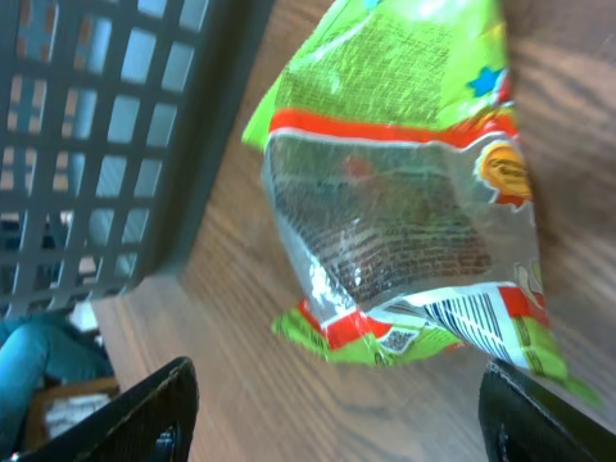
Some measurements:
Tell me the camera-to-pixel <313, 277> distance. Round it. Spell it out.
thirteen centimetres

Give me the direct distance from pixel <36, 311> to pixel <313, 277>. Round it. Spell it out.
twenty-four centimetres

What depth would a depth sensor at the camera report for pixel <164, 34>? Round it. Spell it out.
twenty-three centimetres

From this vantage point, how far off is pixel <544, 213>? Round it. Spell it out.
fourteen centimetres

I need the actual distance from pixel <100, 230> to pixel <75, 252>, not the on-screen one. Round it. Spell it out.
two centimetres

